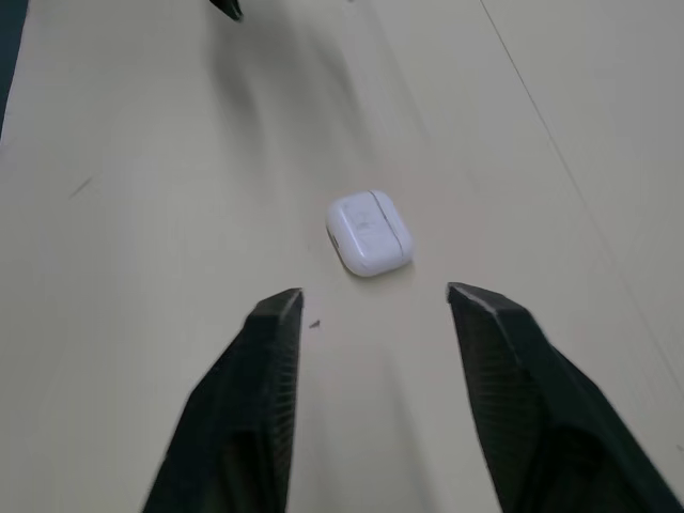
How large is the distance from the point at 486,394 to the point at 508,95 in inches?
13.14

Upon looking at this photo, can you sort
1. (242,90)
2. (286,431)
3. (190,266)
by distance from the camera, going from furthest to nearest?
(242,90) > (190,266) > (286,431)

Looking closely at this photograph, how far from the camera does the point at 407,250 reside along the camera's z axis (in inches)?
9.40

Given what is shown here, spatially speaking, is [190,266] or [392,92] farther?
[392,92]

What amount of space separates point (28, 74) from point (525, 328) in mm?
325

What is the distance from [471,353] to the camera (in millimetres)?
84

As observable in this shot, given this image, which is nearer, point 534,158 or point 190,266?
point 190,266

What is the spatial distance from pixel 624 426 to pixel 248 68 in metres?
0.305

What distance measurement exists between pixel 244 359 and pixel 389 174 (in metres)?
0.232

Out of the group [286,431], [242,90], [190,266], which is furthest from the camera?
[242,90]

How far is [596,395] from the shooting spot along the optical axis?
0.062 m

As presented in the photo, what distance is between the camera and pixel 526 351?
0.067 m

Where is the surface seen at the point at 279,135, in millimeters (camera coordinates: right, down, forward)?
(-43, -81, 277)

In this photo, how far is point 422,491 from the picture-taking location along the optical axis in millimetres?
195

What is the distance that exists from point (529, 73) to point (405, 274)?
9.58 inches

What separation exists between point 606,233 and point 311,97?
0.239 meters

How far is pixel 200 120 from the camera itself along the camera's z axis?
268 millimetres

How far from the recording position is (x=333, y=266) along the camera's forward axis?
9.53 inches

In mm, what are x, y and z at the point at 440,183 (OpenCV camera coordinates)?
(67, -52, 291)

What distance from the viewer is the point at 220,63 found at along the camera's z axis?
0.292 metres

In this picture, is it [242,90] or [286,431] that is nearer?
[286,431]

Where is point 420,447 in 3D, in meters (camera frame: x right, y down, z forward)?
(0.038, 0.093, 0.205)

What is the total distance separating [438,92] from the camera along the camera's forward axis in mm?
329
